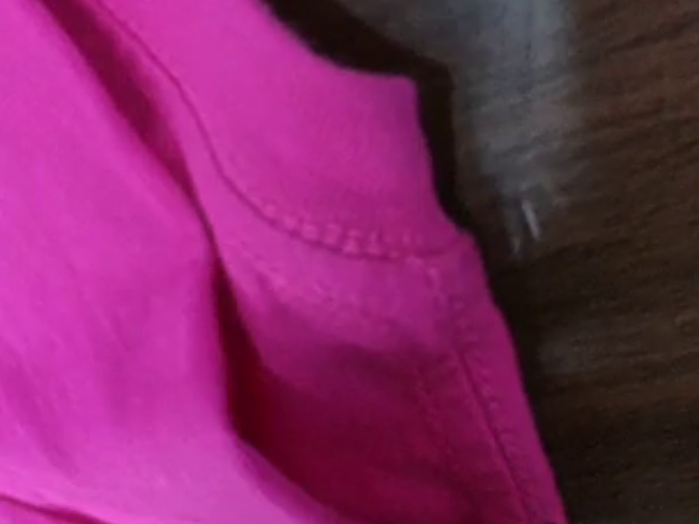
Determine whether the point at [481, 3] is positioned at a distance of less than 20 centimetres from the camera.
Yes.
Determine whether the point at [244, 198] is positioned at a distance of less than 3.9 centimetres from the camera.
No.
Determine whether the point at [336, 97] is positioned at a distance of less than 10 centimetres from the camera.
Yes.
